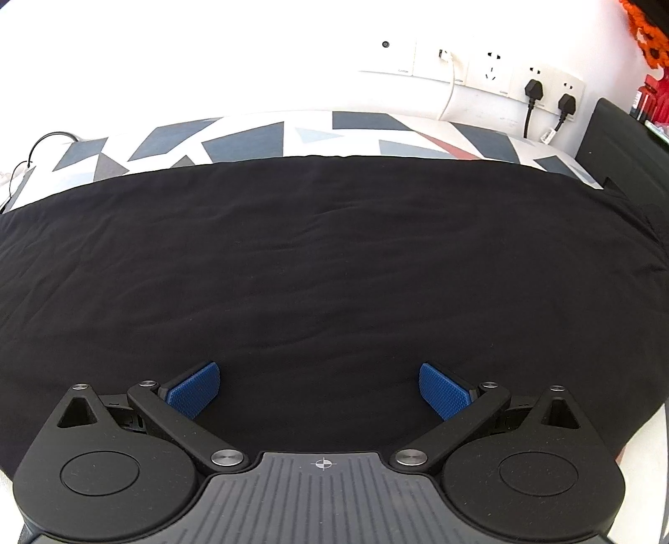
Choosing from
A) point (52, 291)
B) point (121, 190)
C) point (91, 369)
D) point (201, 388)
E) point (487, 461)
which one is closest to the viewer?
point (487, 461)

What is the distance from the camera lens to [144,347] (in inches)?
6.21

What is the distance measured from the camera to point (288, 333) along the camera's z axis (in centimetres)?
16.4

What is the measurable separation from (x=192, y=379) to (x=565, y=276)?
0.830 ft

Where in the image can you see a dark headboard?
(618, 146)

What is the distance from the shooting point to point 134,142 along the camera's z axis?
359 mm

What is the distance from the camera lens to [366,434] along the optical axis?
0.133 metres

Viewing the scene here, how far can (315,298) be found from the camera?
0.176 meters

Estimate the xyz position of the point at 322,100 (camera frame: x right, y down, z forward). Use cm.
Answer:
(0.4, -27.6, 39.5)

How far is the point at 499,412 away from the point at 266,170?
0.790 feet

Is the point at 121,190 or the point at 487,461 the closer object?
the point at 487,461

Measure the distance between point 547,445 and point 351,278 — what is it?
143mm

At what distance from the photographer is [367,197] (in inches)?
8.90

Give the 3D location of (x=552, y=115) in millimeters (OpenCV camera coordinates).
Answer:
(409, -308, 367)

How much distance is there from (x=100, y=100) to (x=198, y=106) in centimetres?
18.0

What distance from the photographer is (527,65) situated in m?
0.311

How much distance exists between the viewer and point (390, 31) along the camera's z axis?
30.7 cm

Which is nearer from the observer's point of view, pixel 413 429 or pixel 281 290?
pixel 413 429
